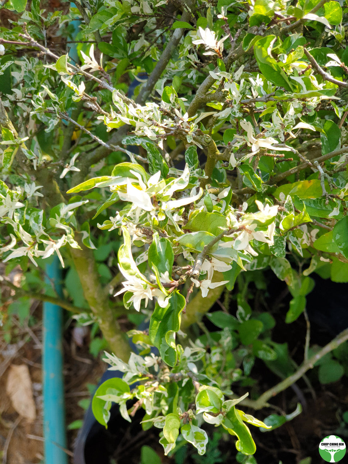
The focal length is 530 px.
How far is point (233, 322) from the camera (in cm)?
61.4
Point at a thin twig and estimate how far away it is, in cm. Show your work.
Location: (92, 135)
Opposite edges: (58, 114), (127, 152)
Span in the image = √((127 − 58)² + (152 − 114)²) = 79 px
True span ≈ 6.5 cm
Distance from the camera = focal length × true span ÷ span in the image = 530 × 6.5 ÷ 79 = 43.6 cm
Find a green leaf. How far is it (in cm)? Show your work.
Location: (166, 327)
Opposite edges: (165, 361), (174, 291)
Span in the image = √((174 − 165)² + (361 − 291)²) = 71 px
True span ≈ 4.7 cm
Distance from the camera = focal length × true span ÷ span in the image = 530 × 4.7 ÷ 71 = 35.1 cm
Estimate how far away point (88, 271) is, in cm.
54.5
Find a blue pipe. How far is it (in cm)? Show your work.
Location: (56, 349)
Opposite edges: (49, 463), (72, 2)
Span in the image = √((72 − 49)² + (463 − 2)²) = 462 px
True span ≈ 71.5 cm
Distance from the camera = focal length × true span ÷ span in the image = 530 × 71.5 ÷ 462 = 82.0 cm
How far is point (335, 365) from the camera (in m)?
0.66
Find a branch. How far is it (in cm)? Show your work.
Location: (99, 301)
Opposite edges: (75, 235), (124, 361)
Span in the image = √((124 − 75)² + (361 − 235)²) = 135 px
True span ≈ 14.7 cm
Distance from the camera = focal length × true span ÷ span in the image = 530 × 14.7 ÷ 135 = 57.7 cm
